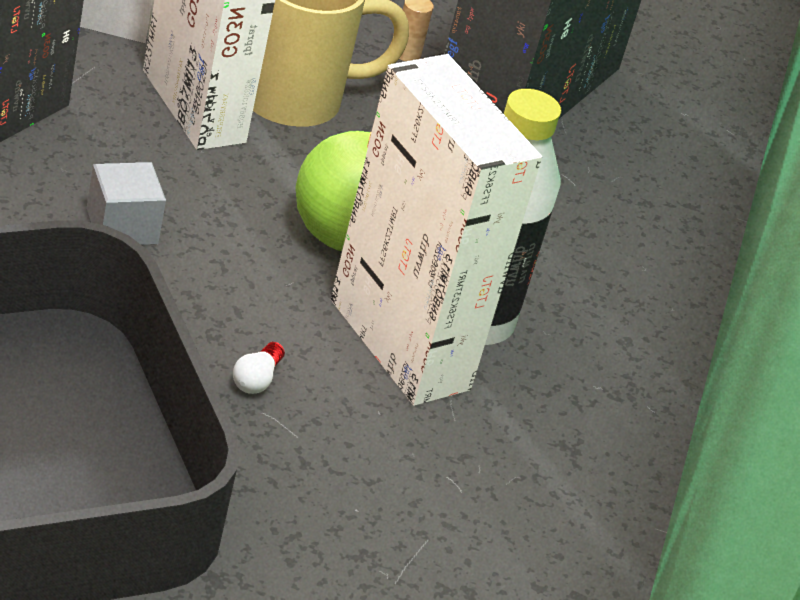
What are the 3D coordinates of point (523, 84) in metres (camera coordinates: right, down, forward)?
(0.078, -0.136, 1.460)

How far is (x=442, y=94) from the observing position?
124.5cm

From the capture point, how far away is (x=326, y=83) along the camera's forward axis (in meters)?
1.47

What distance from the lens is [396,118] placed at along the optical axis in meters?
1.26

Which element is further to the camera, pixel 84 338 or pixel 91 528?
pixel 84 338

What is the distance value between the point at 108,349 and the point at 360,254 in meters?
0.15

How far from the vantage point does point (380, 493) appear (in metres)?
1.25

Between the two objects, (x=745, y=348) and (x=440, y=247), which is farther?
(x=440, y=247)

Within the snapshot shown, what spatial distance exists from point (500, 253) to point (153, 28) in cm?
33.6

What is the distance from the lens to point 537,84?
147.8 centimetres

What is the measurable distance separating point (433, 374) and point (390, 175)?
0.12 m

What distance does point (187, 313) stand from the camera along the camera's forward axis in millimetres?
1329

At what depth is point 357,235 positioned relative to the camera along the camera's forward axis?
1321 mm

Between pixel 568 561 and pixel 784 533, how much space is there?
51.6 centimetres

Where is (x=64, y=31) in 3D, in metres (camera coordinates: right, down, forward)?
(-0.203, -0.163, 1.405)

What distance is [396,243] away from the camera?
50.67 inches

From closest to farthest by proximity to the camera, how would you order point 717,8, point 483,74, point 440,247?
point 440,247, point 483,74, point 717,8
